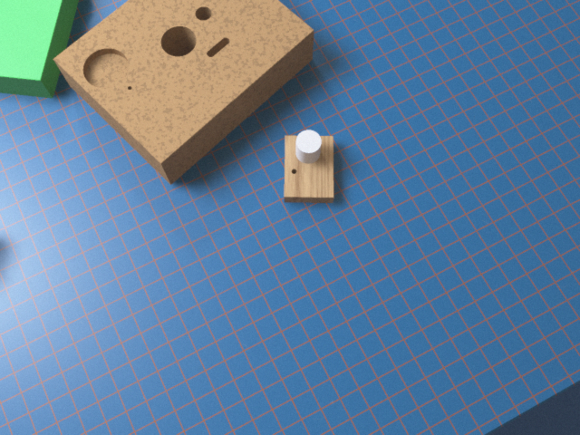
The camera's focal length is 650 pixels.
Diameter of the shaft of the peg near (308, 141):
1 in
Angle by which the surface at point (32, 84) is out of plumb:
0 deg
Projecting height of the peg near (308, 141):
1 in
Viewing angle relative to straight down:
19 deg
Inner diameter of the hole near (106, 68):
2 in
